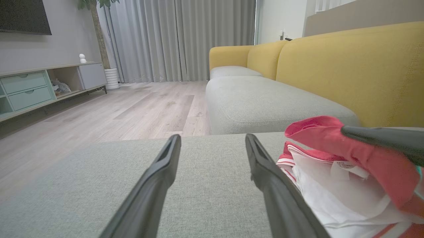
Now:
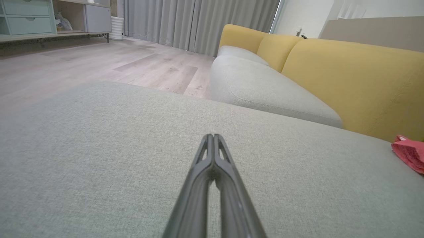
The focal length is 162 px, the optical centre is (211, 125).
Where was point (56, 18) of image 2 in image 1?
[54, 84]
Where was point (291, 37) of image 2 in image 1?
[275, 43]
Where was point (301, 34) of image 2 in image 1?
[285, 37]
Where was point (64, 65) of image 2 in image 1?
[66, 127]
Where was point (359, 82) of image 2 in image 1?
[361, 69]
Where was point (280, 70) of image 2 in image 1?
[274, 78]
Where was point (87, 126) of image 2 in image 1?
[58, 220]
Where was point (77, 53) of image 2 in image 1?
[79, 112]
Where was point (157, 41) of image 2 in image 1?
[152, 80]
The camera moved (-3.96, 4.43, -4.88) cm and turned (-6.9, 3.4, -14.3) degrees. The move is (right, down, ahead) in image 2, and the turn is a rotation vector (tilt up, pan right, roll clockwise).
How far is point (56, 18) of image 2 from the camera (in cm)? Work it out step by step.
Match in image 1: (54, 84)
Lens distortion: too large to triangulate
Depth ≈ 169.1 cm
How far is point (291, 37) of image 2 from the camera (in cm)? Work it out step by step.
Match in image 1: (275, 43)
Lens distortion: small
With the camera's turn undone = (275, 43) rotated by (6.9, -3.4, 14.3) degrees = (289, 38)
Parallax in x = 289 - 291 = -2 px, too small to triangulate
Depth ≈ 161.5 cm
